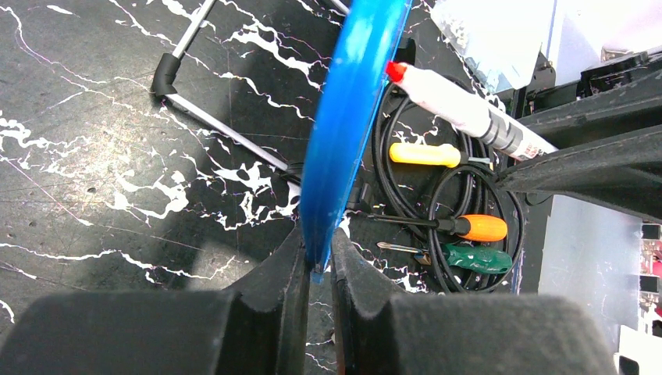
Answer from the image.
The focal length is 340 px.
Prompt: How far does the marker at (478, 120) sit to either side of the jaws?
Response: 1.7 in to the right.

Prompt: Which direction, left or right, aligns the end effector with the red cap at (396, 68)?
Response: Easy: right.

